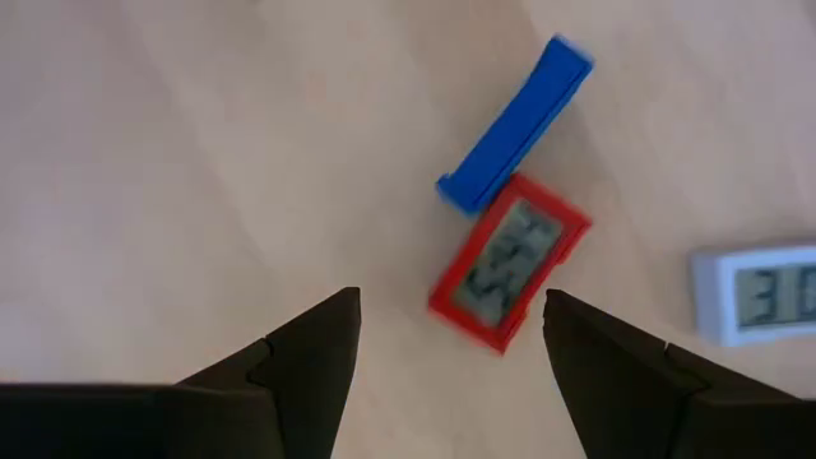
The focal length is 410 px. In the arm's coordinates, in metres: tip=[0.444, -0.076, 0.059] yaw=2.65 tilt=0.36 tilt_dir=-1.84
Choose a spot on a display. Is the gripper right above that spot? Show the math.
Display: pixel (752, 293)
Going straight down, the gripper lands at: (449, 283)
Error right in the image ≈ 0.114 m
Error up in the image ≈ -0.005 m
Image right, in the arm's axes = (cos(yaw), sin(yaw)) = (cos(2.65), sin(2.65)) = (-0.882, 0.472)
Image up, in the arm's axes = (-sin(yaw), cos(yaw)) = (-0.472, -0.882)
Move = error right · image right + error up · image up = 0.114 · (-0.882, 0.472) + (-0.005) · (-0.472, -0.882) = (-0.098, 0.058) m
New position = tip + move = (0.444, -0.076) + (-0.098, 0.058) = (0.346, -0.018) m
Length of the move = √((-0.098)² + 0.058²) = 0.114 m
Lined up (within 0.02 m)? 0.114 ≥ 0.02, so no
